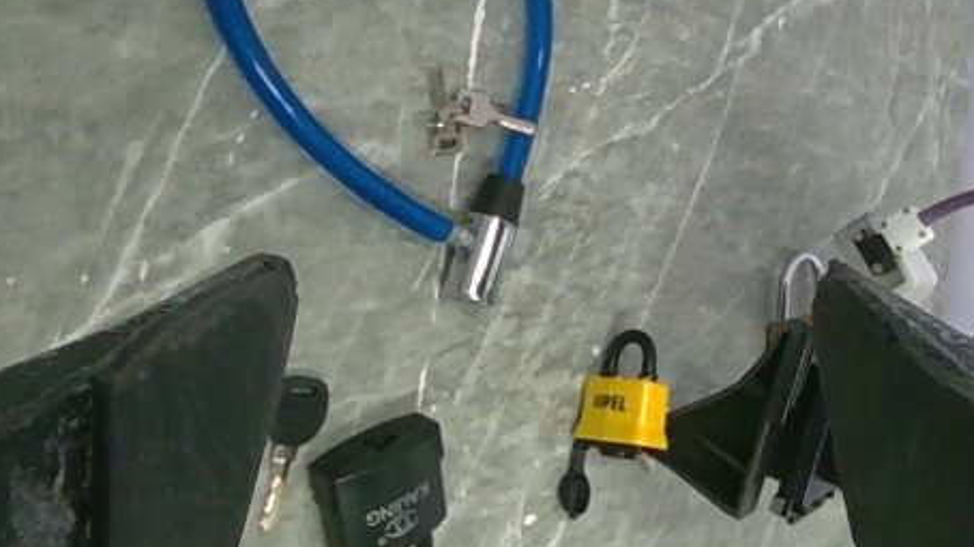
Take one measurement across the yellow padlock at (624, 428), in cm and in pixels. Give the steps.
True size ≈ 4.7 cm
Opposite edges: (580, 417), (665, 439)
Apparent size = √((665 - 580)² + (439 - 417)²) = 88 px
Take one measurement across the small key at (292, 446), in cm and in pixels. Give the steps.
True size ≈ 6.4 cm
Opposite edges: (271, 528), (310, 377)
Apparent size = √((310 - 271)² + (528 - 377)²) = 156 px
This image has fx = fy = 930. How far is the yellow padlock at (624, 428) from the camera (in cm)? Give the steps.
Depth = focal length · true size / apparent size = 930 · 4.7 / 88 = 49.7 cm
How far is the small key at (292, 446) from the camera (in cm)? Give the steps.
Depth = focal length · true size / apparent size = 930 · 6.4 / 156 = 38.2 cm
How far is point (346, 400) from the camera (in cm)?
40.3
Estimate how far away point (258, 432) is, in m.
0.134
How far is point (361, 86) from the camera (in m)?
0.401
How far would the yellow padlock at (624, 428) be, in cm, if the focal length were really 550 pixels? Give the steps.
Depth = focal length · true size / apparent size = 550 · 4.7 / 88 = 29.4 cm
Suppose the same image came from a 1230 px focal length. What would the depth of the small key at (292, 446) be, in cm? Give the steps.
Depth = focal length · true size / apparent size = 1230 · 6.4 / 156 = 50.5 cm
